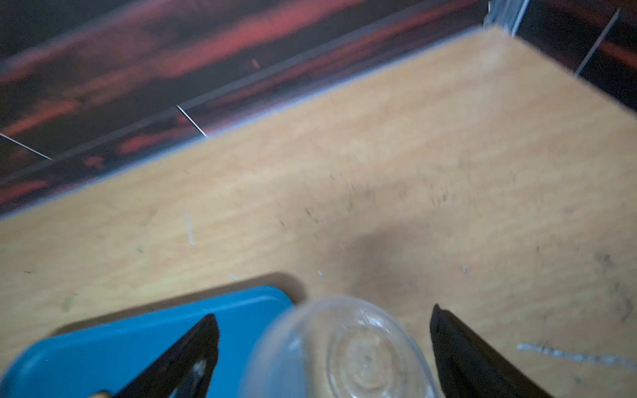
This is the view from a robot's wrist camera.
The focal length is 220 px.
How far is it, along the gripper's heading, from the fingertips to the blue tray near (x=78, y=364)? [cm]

6.2 centimetres.

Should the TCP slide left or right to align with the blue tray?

Left.

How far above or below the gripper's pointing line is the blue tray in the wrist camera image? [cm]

14.4 centimetres down.

